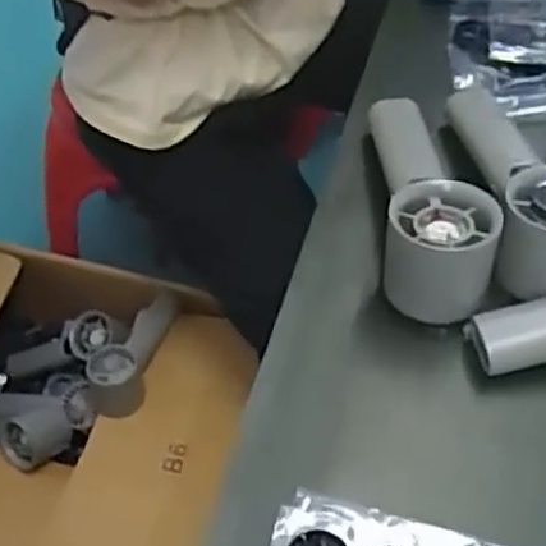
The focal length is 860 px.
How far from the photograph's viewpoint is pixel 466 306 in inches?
17.61

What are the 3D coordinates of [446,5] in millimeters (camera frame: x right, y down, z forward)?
(126, -193, 630)

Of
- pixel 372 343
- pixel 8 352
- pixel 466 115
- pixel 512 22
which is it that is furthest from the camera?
pixel 8 352

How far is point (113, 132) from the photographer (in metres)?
0.816

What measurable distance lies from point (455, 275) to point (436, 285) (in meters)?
0.013

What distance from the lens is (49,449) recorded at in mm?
921

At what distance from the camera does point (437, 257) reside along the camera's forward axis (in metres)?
0.428

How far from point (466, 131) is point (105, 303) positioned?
22.74 inches

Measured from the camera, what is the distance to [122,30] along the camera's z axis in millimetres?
810

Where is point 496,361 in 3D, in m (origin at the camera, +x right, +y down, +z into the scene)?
(0.114, 0.045, 0.437)

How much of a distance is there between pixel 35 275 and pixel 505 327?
2.325 ft

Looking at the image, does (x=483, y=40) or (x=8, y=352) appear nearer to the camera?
(x=483, y=40)

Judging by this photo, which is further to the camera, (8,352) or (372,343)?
(8,352)

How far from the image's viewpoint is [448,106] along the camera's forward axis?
559 millimetres

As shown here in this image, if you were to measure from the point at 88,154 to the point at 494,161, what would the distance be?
0.665 m

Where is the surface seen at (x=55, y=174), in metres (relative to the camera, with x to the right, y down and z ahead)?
(-0.285, -0.128, 1.119)

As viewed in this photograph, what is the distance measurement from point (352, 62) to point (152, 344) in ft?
1.318

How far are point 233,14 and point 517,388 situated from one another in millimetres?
477

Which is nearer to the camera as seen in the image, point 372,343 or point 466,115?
point 372,343

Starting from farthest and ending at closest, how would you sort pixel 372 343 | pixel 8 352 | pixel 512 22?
pixel 8 352 → pixel 512 22 → pixel 372 343

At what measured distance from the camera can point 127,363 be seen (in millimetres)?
893

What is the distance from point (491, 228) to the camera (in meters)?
0.438

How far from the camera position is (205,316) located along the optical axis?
990mm
